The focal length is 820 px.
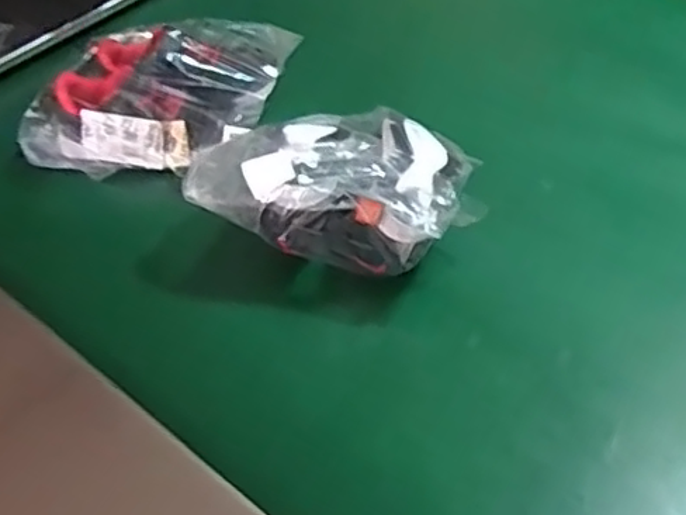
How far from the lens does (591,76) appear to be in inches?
32.51

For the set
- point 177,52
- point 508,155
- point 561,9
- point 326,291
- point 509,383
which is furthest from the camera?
point 561,9

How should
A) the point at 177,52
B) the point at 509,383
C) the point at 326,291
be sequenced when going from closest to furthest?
1. the point at 509,383
2. the point at 326,291
3. the point at 177,52

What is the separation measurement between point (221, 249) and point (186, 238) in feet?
0.116

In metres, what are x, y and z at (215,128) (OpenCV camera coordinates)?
(-0.118, -0.123, 0.779)

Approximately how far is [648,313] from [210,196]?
1.169 ft

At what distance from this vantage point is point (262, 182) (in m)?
0.631

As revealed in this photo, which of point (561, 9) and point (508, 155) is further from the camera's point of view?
point (561, 9)

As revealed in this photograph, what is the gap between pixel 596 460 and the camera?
0.549 m

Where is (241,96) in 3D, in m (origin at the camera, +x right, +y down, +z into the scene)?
(-0.102, -0.166, 0.841)

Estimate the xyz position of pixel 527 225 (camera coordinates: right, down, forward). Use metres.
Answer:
(0.161, -0.028, 0.692)

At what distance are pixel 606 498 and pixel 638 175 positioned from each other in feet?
1.057

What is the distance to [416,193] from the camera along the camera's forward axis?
64.4cm

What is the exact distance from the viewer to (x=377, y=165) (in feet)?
2.129

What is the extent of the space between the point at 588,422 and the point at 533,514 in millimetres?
79

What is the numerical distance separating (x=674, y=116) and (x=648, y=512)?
41.8 centimetres

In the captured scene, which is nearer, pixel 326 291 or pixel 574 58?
pixel 326 291

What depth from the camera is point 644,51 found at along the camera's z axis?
2.758 ft

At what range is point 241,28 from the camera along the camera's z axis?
886 millimetres

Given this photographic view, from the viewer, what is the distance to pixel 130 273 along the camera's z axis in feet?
2.396

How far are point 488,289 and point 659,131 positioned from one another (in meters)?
0.262

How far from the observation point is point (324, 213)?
625 mm

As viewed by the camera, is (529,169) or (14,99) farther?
(14,99)
